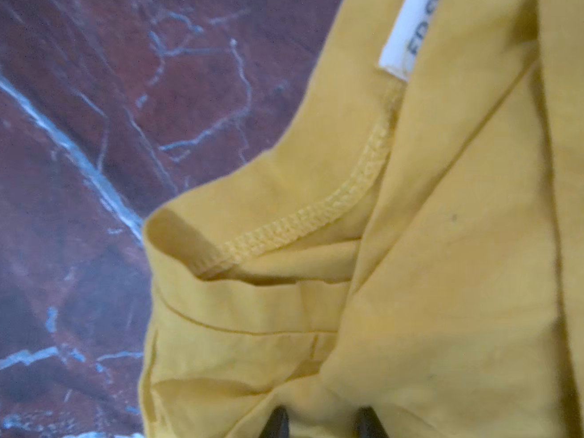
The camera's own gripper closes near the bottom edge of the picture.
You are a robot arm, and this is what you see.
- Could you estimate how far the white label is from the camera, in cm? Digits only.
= 7.5
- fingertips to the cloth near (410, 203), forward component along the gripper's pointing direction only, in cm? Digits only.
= 1.5
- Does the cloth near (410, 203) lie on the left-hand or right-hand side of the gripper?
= right
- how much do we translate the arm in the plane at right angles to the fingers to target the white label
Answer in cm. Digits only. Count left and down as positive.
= -2.1, -9.8
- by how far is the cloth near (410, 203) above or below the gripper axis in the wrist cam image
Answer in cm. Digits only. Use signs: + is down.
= -6.4
